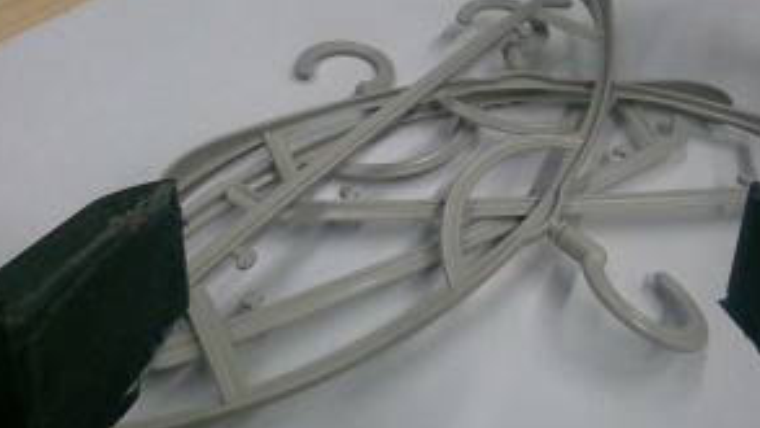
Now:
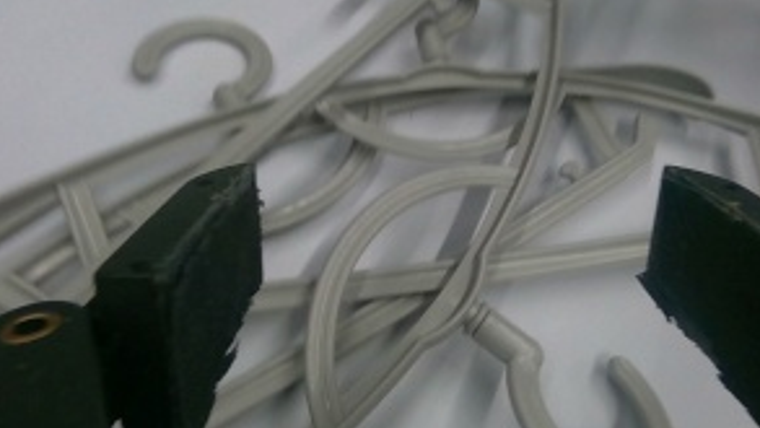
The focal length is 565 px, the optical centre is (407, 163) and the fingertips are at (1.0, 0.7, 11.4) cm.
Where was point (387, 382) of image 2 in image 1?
[496, 261]
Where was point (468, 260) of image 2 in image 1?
[550, 193]
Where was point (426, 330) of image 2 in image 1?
[523, 231]
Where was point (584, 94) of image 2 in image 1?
[631, 99]
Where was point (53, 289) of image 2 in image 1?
[265, 194]
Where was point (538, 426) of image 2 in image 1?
[608, 293]
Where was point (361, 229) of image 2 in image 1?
[475, 167]
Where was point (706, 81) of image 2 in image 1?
[727, 93]
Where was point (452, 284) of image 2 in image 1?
[538, 209]
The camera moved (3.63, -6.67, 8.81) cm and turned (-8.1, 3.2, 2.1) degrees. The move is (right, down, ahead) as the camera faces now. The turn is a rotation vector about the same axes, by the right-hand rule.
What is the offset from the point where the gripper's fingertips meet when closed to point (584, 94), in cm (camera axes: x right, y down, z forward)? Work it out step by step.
Same point in image 1: (631, 99)
Lens distortion: small
With the camera's turn undone = (631, 99) rotated by (8.1, -3.2, -2.1) degrees = (597, 11)
Shift in y = 11 - 94 = -83 px
Pixels from centre = 11 - 163 = -152 px
Depth = (focal length * move down - pixels from centre * move ahead) / shift = (565 * (-6.67) - (-152) * 8.81) / (-83) = (-3768.55 - (-1339.12)) / (-83) = -2429.43 / (-83) = 29.3 cm
Right of the camera = (x - centre x) * depth / focal length = (584 - 407) * 29.3 / 565 = 9.2 cm
Down from the camera = (y - centre y) * depth / focal length = (94 - 163) * 29.3 / 565 = -3.6 cm
From the fingertips = (right, down, depth) - fingertips = (9.2, -3.6, 29.3) - (1.0, 0.7, 11.4) = (8.2, -4.3, 17.9) cm
Between the fingers? no
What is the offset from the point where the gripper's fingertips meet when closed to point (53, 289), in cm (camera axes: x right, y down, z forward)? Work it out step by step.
Same point in image 1: (265, 194)
Lens distortion: small
With the camera's turn undone = (265, 194) rotated by (8.1, -3.2, -2.1) degrees = (230, 120)
Shift in x = 230 - 53 = 177 px
Pixels from centre = 230 - 407 = -177 px
Depth = (focal length * move right - pixels from centre * move ahead) / shift = (565 * 3.63 - (-177) * 8.81) / 177 = (2050.95 - (-1559.37)) / 177 = 3610.32 / 177 = 20.4 cm
Right of the camera = (x - centre x) * depth / focal length = (53 - 407) * 20.4 / 565 = -12.8 cm
Down from the camera = (y - centre y) * depth / focal length = (289 - 163) * 20.4 / 565 = 4.5 cm
From the fingertips = (right, down, depth) - fingertips = (-12.8, 4.5, 20.4) - (1.0, 0.7, 11.4) = (-13.8, 3.8, 9.0) cm
Between the fingers? no
